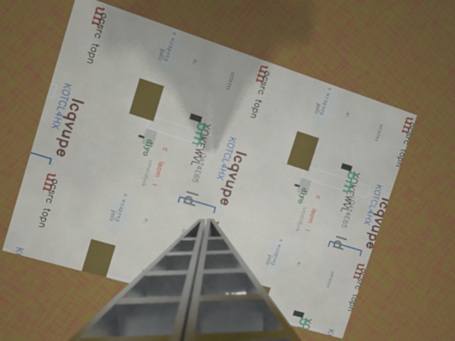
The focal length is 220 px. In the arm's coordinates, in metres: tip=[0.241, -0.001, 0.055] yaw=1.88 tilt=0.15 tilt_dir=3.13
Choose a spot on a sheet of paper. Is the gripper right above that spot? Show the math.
Sheet of paper: pixel (205, 151)
Going straight down, the gripper lands at: (208, 204)
Gap right in the image ≈ -0.001 m
Gap up in the image ≈ 0.044 m
Image right, in the arm's axes = (cos(yaw), sin(yaw)) = (cos(1.88), sin(1.88)) = (-0.304, 0.953)
Image up, in the arm's axes = (-sin(yaw), cos(yaw)) = (-0.953, -0.304)
Move = gap right × image right + gap up × image up = -0.001 × (-0.304, 0.953) + 0.044 × (-0.953, -0.304) = (-0.042, -0.014) m
New position = tip + move = (0.241, -0.001) + (-0.042, -0.014) = (0.199, -0.015) m
Length of the move = √((-0.042)² + (-0.014)²) = 0.044 m
Lined up (within 0.02 m)? 0.044 ≥ 0.02, so no
